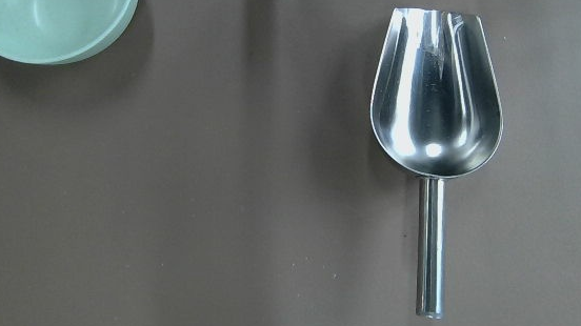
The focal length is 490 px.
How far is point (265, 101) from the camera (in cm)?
40.1
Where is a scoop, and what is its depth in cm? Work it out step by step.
Pixel: (438, 105)
Edge pixels: (436, 11), (436, 318)
Span in the image = 318 − 11 = 307 px
Physical span ≈ 23.6 cm
Distance = focal length × physical span / span in the image = 490 × 23.6 / 307 = 37.7 cm
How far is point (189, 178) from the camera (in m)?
0.392
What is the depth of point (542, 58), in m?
0.406
